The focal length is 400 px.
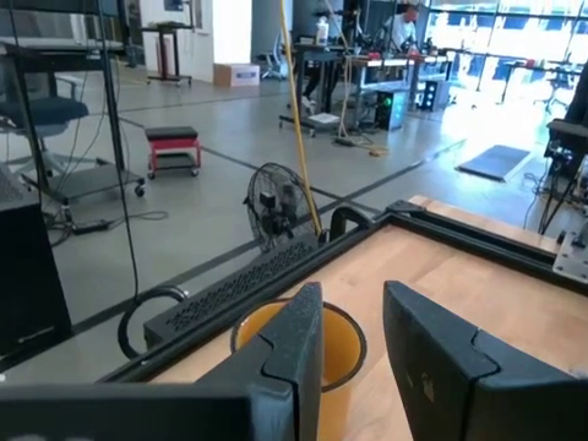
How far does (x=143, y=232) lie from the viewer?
8.095 feet

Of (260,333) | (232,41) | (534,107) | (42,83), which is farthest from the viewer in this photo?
(232,41)

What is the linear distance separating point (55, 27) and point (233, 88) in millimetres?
4248

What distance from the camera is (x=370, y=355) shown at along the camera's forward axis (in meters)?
0.45

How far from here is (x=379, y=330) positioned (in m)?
0.49

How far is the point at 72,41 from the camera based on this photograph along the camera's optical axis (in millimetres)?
2443

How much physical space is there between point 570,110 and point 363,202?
2004 mm

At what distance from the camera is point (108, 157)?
3367 millimetres

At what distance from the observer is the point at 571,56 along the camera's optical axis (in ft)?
14.76

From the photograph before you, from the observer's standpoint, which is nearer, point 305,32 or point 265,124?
point 305,32

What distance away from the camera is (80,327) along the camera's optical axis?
1.72 m

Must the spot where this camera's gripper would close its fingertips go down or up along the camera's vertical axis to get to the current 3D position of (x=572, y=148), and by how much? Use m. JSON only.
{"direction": "up", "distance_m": 0.215}

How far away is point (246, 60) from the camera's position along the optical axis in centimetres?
667.5

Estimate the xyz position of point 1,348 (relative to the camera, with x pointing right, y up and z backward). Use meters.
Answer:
(-1.117, -0.490, -1.554)

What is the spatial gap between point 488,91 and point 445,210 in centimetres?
513.5

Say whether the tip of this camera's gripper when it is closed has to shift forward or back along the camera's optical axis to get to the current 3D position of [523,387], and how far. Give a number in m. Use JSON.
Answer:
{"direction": "back", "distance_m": 0.064}

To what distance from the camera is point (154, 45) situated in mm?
6458

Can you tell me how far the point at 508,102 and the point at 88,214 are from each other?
16.574ft

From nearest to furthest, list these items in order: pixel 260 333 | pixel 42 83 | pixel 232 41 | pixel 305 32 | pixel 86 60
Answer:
1. pixel 260 333
2. pixel 86 60
3. pixel 42 83
4. pixel 305 32
5. pixel 232 41

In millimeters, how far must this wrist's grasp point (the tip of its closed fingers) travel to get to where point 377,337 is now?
401

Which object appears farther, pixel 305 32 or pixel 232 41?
pixel 232 41

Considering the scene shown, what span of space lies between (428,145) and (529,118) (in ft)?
5.38

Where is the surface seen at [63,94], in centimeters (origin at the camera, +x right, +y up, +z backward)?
(-179.1, 97.5, -315.6)

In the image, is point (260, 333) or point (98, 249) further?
point (98, 249)

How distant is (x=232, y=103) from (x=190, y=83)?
127.8cm

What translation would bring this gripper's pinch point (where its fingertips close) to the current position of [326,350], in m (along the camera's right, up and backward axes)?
(0.016, -0.105, -0.269)

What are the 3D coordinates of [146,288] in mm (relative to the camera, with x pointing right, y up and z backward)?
(-718, -332, -1965)
